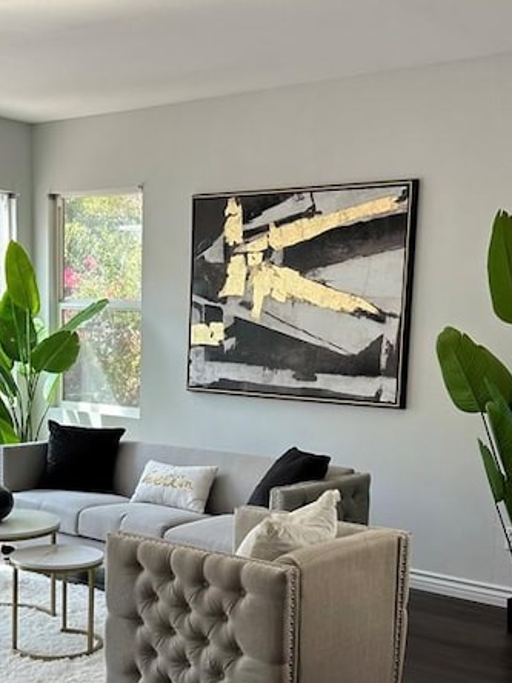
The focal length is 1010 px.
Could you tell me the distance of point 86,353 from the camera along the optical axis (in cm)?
723

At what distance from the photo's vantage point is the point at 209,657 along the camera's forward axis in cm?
312

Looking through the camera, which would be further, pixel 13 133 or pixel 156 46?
pixel 13 133

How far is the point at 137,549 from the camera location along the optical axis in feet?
10.7

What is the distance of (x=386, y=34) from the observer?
4.98 m

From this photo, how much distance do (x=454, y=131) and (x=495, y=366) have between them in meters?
1.41

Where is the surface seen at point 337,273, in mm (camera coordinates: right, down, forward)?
(462, -383, 5887)

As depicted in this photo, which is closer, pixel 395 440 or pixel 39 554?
pixel 39 554

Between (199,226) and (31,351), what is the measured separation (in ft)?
4.47

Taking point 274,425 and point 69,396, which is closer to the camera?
point 274,425

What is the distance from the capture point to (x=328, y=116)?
19.6 ft

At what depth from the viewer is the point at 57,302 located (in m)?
7.40

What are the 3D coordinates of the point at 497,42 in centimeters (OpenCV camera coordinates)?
(116, -143, 516)

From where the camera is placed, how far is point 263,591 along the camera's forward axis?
9.79 feet

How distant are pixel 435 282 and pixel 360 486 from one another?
50.5 inches

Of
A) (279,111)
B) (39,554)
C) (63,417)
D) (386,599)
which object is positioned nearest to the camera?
(386,599)

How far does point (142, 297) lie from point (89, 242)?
2.27 feet

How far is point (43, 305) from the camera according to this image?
24.3 ft

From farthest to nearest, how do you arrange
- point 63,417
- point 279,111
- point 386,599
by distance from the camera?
point 63,417
point 279,111
point 386,599

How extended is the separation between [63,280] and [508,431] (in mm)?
3916

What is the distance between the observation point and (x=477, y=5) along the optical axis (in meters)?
4.52

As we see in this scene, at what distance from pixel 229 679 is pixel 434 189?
3.29m

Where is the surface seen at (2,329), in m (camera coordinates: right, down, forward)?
(-1.67, -0.08, 6.56)
